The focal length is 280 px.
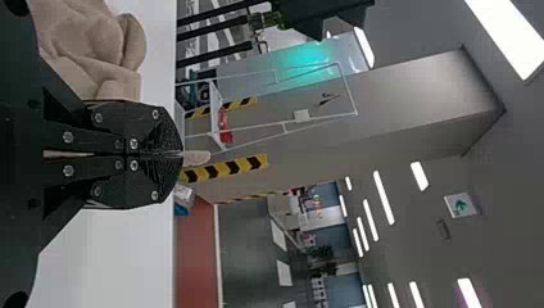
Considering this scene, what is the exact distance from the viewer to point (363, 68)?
277.0cm

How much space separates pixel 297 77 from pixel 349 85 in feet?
1.64

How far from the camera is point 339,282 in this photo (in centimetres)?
1095.1

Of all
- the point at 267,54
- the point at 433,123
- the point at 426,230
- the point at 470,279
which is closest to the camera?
the point at 433,123

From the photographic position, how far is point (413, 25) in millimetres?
3291

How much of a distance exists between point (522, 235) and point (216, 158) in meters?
2.66

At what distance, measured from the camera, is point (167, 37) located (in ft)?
2.60

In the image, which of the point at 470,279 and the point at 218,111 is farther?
the point at 470,279

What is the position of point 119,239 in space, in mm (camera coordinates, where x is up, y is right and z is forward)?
(-135, -244, 432)

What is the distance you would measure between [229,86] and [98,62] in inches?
95.54

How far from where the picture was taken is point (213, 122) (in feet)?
7.20

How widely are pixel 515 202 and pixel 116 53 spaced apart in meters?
2.98

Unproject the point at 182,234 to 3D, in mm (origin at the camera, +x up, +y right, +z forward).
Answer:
(-679, -778, 2315)

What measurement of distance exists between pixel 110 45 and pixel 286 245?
836.3 cm

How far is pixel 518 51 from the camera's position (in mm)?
1885

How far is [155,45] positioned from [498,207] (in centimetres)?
306.3

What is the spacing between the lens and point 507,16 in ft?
6.24

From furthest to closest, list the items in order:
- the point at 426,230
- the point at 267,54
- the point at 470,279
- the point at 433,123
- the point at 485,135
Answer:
the point at 426,230
the point at 470,279
the point at 267,54
the point at 485,135
the point at 433,123

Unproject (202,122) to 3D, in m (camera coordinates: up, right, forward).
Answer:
(0.286, -0.700, 2.632)

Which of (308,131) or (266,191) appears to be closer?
(308,131)

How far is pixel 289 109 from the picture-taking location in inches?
99.53

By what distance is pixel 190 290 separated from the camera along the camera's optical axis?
87.29 inches

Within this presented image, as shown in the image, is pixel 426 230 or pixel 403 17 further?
pixel 426 230
